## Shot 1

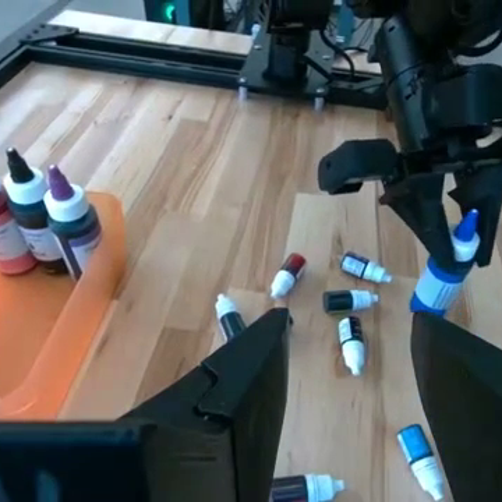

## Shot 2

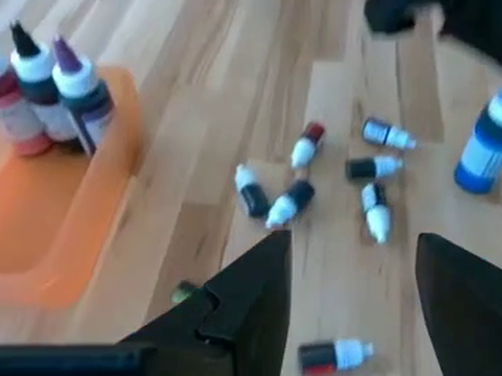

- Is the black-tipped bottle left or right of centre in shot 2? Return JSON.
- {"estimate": "left"}
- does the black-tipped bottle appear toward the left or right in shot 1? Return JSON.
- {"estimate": "left"}
